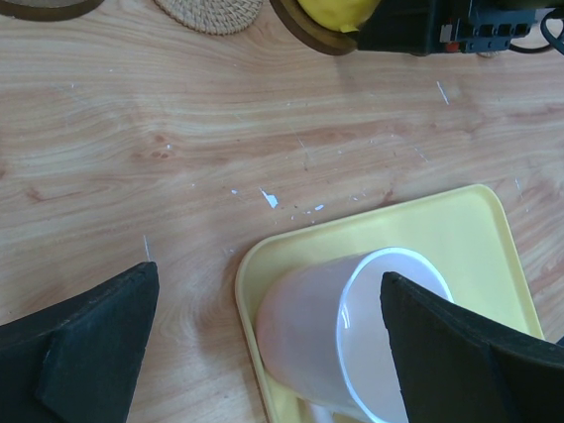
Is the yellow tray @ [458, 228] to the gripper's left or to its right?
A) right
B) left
A
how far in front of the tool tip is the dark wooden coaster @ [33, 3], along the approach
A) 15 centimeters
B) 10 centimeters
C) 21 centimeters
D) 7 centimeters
A
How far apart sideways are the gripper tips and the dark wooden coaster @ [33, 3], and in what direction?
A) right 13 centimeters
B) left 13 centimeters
B
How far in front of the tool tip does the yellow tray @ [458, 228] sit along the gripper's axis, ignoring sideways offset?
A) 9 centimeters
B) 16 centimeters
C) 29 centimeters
B
